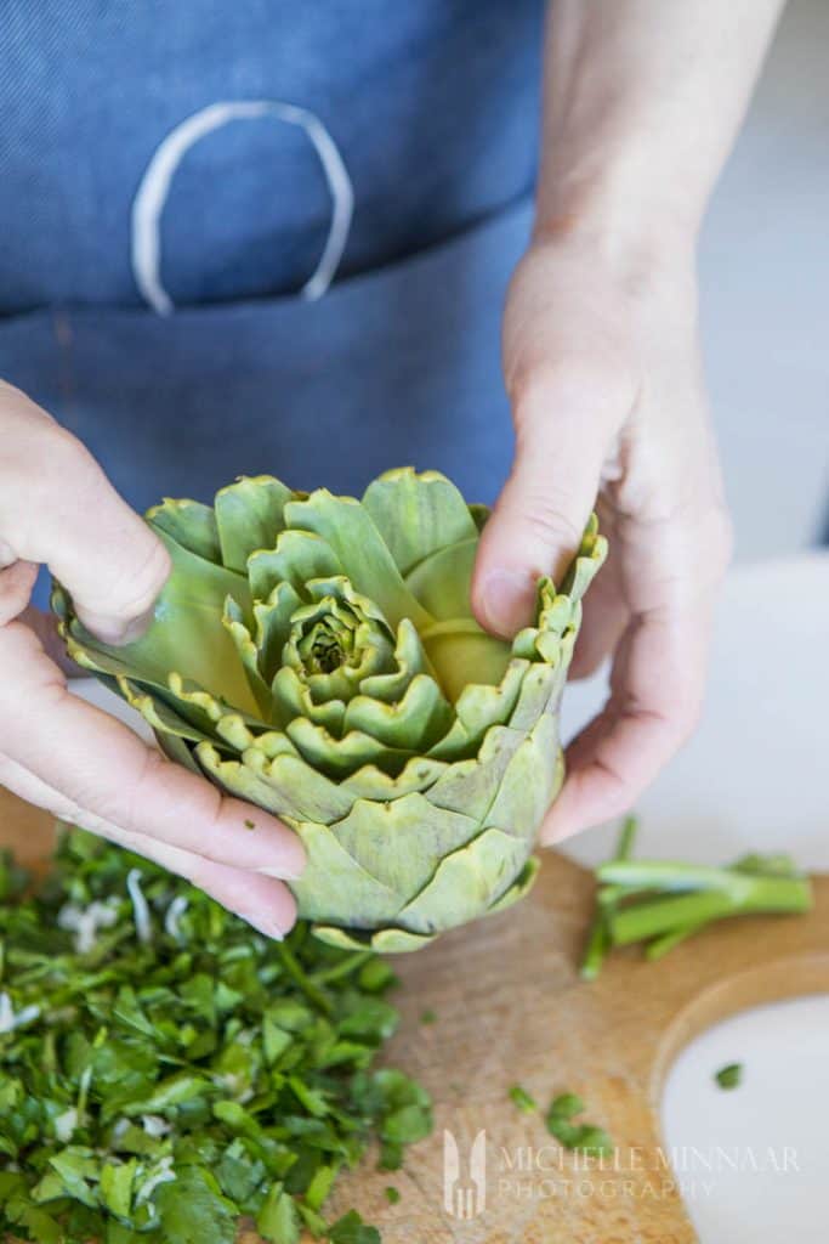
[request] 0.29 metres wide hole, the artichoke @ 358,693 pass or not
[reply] yes
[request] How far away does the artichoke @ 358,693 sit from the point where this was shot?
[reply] About 43.8 centimetres.
